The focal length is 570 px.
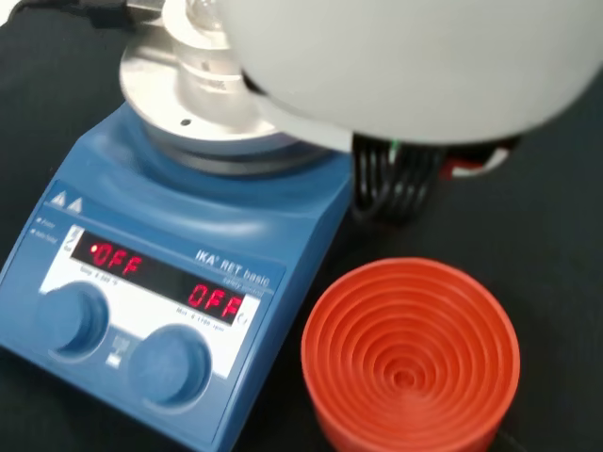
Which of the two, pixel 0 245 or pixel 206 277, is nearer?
pixel 206 277

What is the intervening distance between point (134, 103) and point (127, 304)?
4.33 inches

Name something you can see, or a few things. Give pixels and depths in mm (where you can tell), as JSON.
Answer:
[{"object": "black strip", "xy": [160, 273], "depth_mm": 303}, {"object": "flask", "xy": [204, 13]}]

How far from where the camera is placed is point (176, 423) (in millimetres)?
274

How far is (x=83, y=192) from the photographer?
0.334 metres

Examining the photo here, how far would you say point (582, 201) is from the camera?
1.122 feet

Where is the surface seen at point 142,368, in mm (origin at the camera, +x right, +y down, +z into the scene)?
(-76, 67, 273)

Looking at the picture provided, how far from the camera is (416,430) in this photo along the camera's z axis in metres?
0.257

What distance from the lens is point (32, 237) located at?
330mm

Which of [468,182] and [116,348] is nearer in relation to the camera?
[116,348]

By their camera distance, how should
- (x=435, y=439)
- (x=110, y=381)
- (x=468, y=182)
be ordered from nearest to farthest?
1. (x=435, y=439)
2. (x=110, y=381)
3. (x=468, y=182)

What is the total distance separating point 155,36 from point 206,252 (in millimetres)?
137

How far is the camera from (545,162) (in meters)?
0.362

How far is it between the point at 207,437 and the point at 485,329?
14.0 cm

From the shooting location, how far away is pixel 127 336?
29.7 centimetres

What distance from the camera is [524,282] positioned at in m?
0.318

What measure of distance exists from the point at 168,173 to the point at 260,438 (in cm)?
15.4

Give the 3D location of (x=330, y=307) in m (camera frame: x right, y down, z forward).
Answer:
(0.013, 0.040, 0.286)
